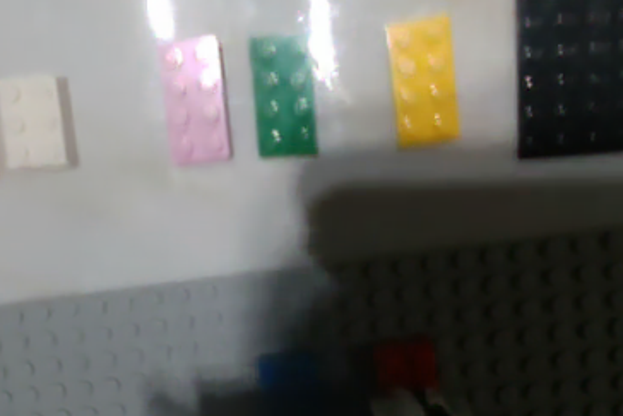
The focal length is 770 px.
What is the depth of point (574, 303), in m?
0.213
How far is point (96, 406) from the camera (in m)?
0.223
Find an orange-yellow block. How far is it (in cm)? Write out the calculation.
Position in the image: (420, 38)
Edges: (418, 22), (431, 144)
Size in the image = sqrt((431 - 418)**2 + (144 - 22)**2) = 123 px
True size ~ 3.1 cm
Depth = focal length * true size / size in the image = 770 * 3.1 / 123 = 19.4 cm
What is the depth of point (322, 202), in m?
0.212
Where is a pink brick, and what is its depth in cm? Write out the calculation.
Position in the image: (199, 142)
Edges: (188, 40), (201, 162)
Size in the image = sqrt((201 - 188)**2 + (162 - 40)**2) = 123 px
True size ~ 3.1 cm
Depth = focal length * true size / size in the image = 770 * 3.1 / 123 = 19.4 cm
